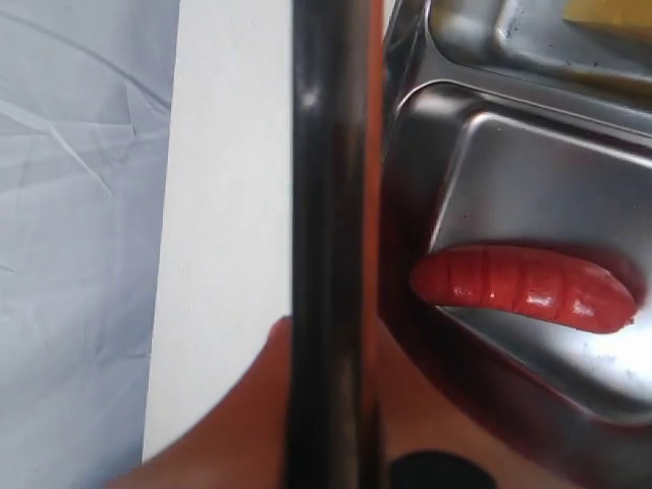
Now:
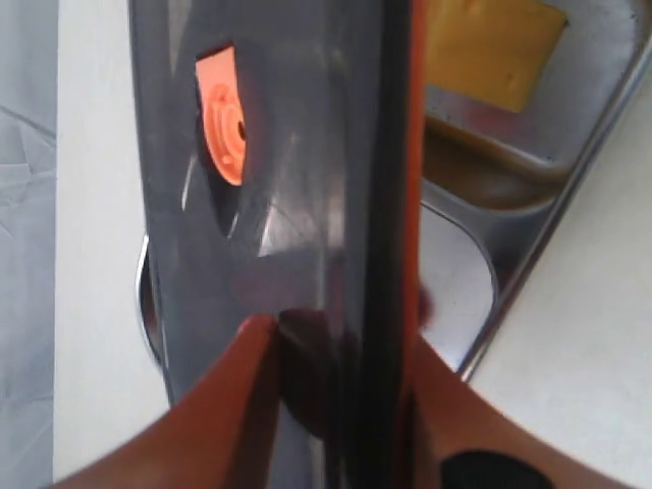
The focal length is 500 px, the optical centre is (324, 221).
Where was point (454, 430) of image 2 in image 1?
on the gripper
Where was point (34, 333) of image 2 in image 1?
[126, 292]
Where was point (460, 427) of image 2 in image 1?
on the gripper
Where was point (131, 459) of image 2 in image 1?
on the gripper
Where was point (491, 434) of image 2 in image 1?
on the gripper
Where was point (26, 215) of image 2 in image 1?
[128, 176]
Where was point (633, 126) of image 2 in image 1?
out of view
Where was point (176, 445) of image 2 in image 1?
on the gripper
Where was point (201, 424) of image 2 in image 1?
on the gripper
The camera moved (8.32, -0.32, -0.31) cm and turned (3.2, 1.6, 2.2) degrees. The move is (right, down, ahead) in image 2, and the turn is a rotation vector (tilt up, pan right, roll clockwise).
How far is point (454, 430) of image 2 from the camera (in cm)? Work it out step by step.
Match in image 1: it moves with the camera, so can't triangulate
Depth ~ 7.2 cm
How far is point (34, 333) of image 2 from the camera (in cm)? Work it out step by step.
Match in image 1: (126, 292)
Lens distortion: small
Corrected for the turn = (126, 292) rotated by (-3.2, -1.6, -2.2) degrees = (111, 330)
Parallax in x = 111 - 34 = 77 px
Pixels from centre = 111 - 324 = -213 px
Depth = (focal length * move right - pixels from centre * move ahead) / parallax = (500 * 8.32 - (-213) * (-0.31)) / 77 = (4160 - 66.03) / 77 = 4093.97 / 77 = 53.2 cm
